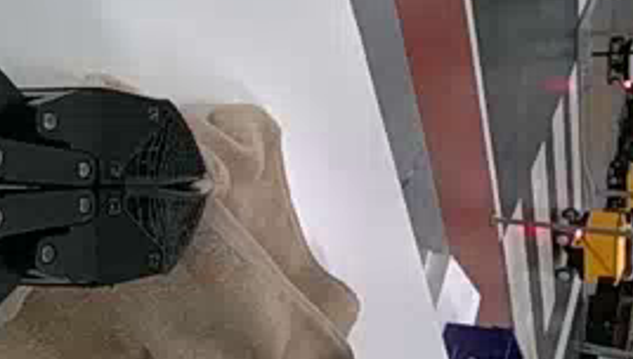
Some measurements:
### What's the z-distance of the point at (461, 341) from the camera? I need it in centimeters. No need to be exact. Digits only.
228

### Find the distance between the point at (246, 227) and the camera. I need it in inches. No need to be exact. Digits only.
16

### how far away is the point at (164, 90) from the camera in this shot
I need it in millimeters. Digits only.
362

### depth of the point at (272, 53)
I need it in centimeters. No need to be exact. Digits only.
44

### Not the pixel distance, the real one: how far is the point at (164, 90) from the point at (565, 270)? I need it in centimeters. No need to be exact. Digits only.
635

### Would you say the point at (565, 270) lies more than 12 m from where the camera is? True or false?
false

